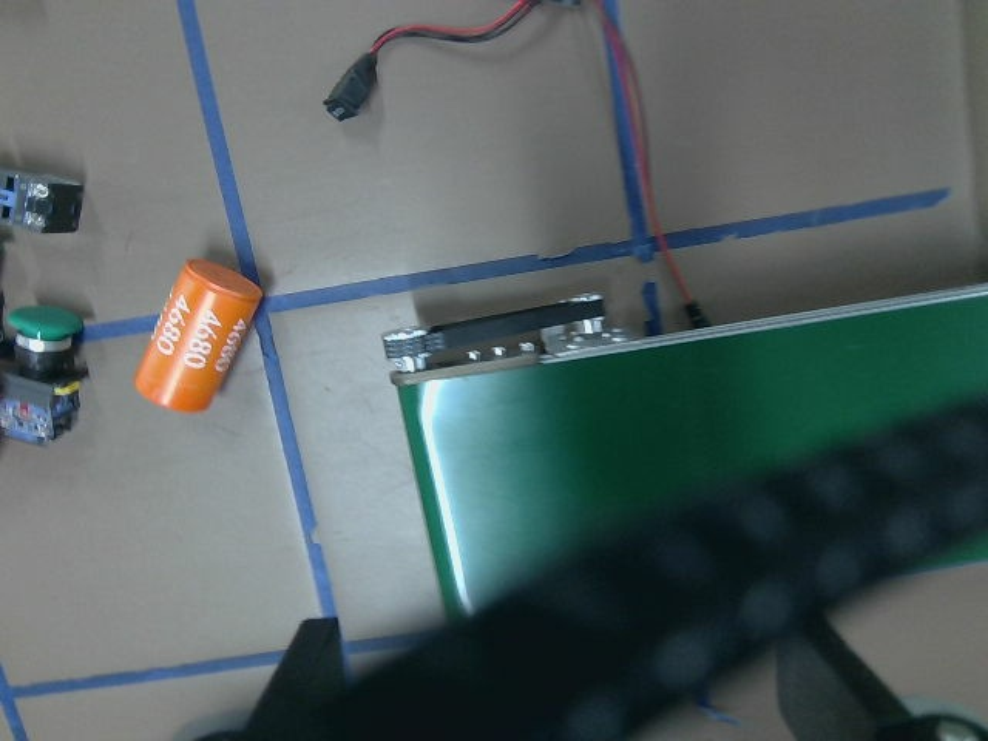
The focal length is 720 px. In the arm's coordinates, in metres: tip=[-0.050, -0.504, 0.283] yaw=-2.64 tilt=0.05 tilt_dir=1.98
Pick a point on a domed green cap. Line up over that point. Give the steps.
Domed green cap: pixel (39, 323)
Going straight down, the gripper lands at: (526, 411)
Offset right in the picture ~ -0.287 m
Offset up in the picture ~ 0.049 m
Picture right, in the arm's axes = (cos(yaw), sin(yaw)) = (cos(-2.64), sin(-2.64)) = (-0.877, -0.481)
Picture up, in the arm's axes = (-sin(yaw), cos(yaw)) = (0.481, -0.877)
Move = offset right * picture right + offset up * picture up = -0.287 * (-0.877, -0.481) + 0.049 * (0.481, -0.877) = (0.275, 0.095) m
Goal = tip + move = (-0.050, -0.504) + (0.275, 0.095) = (0.225, -0.409) m
Distance to move = sqrt(0.275**2 + 0.095**2) = 0.291 m
Lined up before moving (within 0.02 m)? 0.291 >= 0.02, so no
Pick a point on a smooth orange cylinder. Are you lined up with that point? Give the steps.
Smooth orange cylinder: pixel (204, 323)
Going straight down, the gripper lands at: (526, 411)
Offset right in the picture ~ -0.181 m
Offset up in the picture ~ 0.048 m
Picture right, in the arm's axes = (cos(yaw), sin(yaw)) = (cos(-2.64), sin(-2.64)) = (-0.877, -0.481)
Picture up, in the arm's axes = (-sin(yaw), cos(yaw)) = (0.481, -0.877)
Move = offset right * picture right + offset up * picture up = -0.181 * (-0.877, -0.481) + 0.048 * (0.481, -0.877) = (0.182, 0.045) m
Goal = tip + move = (-0.050, -0.504) + (0.182, 0.045) = (0.132, -0.459) m
Distance to move = sqrt(0.182**2 + 0.045**2) = 0.187 m
Lined up (within 0.02 m)? 0.187 >= 0.02, so no
